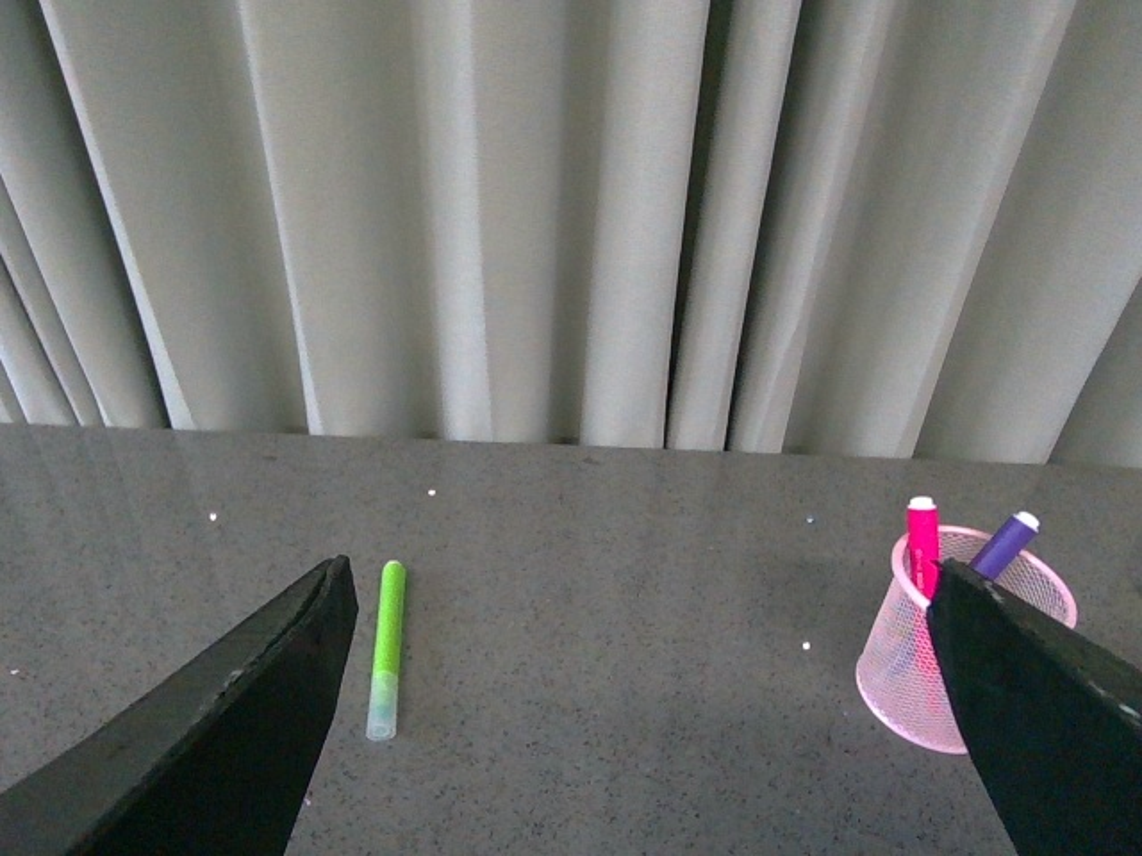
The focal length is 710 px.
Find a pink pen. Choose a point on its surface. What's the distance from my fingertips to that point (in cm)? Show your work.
Where the fingertips would meet: at (632, 588), depth ≈ 10.2 cm
Pink pen: at (921, 509), depth ≈ 36.4 cm
Forward = object depth - fingertip depth = 36.4 - 10.2 = 26.2 cm
Right of the fingertips ≈ 17.2 cm
Down from the fingertips ≈ 1.5 cm
Straight-line distance = √(forward² + right² + down²) = √(26.2² + 17.2² + 1.5²) = 31.4 cm
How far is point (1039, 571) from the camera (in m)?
0.396
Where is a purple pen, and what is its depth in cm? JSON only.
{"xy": [1021, 526], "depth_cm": 36.8}
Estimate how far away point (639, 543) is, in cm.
54.9
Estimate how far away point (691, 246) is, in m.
0.583
